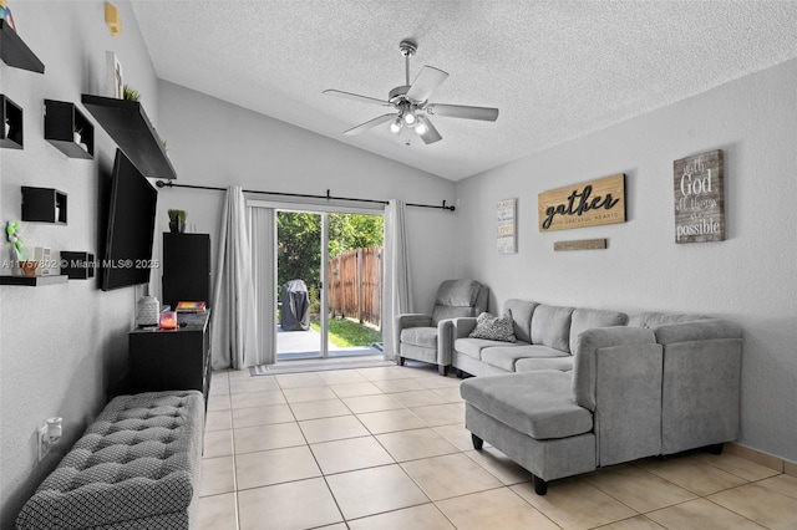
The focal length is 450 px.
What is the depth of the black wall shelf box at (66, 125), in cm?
179.4
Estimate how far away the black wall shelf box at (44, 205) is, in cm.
162.7
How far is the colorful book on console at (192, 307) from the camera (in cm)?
394.5
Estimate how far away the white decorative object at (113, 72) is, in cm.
252.1
